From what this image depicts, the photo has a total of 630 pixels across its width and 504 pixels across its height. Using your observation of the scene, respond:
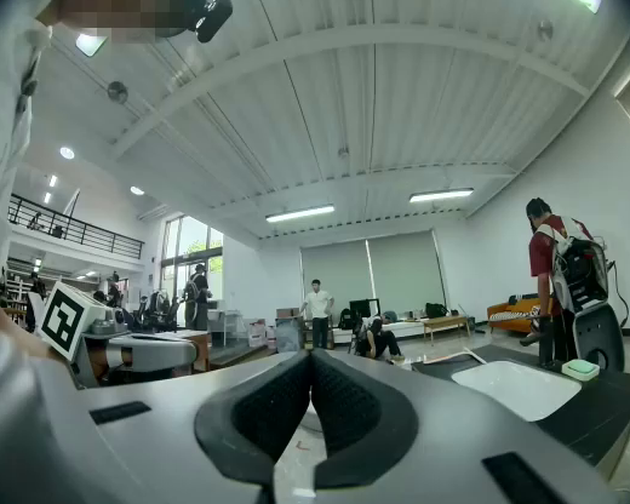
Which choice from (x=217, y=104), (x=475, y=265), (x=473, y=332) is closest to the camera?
(x=217, y=104)

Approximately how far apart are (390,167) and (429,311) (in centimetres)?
343.3

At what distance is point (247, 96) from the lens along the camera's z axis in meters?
1.358

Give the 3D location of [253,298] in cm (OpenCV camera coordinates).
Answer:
(-171.1, 130.1, 484.4)

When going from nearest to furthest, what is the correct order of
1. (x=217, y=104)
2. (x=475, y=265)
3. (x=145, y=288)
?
(x=217, y=104), (x=475, y=265), (x=145, y=288)

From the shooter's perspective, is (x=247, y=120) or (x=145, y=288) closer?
(x=247, y=120)

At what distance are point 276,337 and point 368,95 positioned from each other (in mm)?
4384

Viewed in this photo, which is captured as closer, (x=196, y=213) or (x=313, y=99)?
(x=313, y=99)

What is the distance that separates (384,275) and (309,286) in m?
1.982

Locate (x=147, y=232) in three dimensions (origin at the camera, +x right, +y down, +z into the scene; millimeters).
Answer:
(-7502, -971, 6416)

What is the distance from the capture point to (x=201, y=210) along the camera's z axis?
116.10 inches

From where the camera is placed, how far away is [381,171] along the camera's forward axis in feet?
8.653

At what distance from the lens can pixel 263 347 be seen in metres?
3.832

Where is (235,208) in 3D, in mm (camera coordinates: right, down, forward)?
(-1428, -786, 3097)

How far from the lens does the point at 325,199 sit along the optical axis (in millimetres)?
3376

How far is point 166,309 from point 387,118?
768.2 cm

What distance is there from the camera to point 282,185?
111.97 inches

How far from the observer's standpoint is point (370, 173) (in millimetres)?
2674

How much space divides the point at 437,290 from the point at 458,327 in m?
1.062

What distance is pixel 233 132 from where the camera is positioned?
1735 millimetres

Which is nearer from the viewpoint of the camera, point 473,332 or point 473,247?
point 473,332

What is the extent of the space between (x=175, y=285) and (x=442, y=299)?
28.056 feet

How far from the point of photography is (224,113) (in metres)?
1.480
